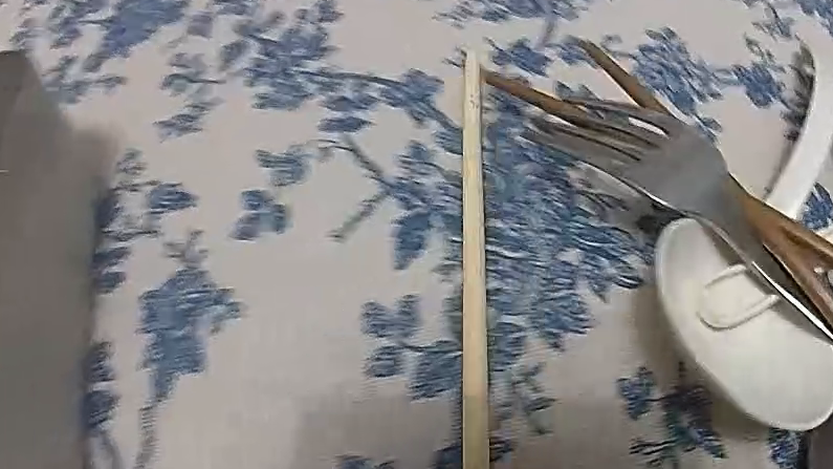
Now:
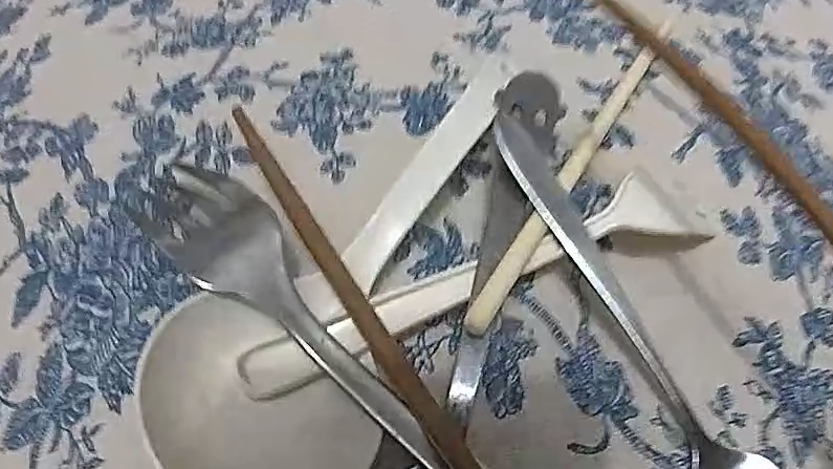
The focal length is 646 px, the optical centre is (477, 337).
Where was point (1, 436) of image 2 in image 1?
[408, 383]
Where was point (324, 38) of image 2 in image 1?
[640, 16]
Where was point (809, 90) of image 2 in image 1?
out of view
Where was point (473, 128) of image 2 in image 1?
out of view
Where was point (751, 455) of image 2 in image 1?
out of view
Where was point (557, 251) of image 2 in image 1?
out of view
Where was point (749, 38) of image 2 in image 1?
out of view
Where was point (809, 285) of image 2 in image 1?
out of view
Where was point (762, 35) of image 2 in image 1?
out of view
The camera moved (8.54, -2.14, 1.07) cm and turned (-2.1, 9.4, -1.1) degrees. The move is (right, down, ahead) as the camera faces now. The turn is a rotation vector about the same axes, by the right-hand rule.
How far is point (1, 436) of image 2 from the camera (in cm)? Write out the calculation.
Same point in image 1: (408, 383)
Lens distortion: too large to triangulate
Depth ≈ 13.6 cm
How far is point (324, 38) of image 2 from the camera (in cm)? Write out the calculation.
Same point in image 1: (640, 16)
Lens distortion: too large to triangulate
Depth ≈ 21.4 cm
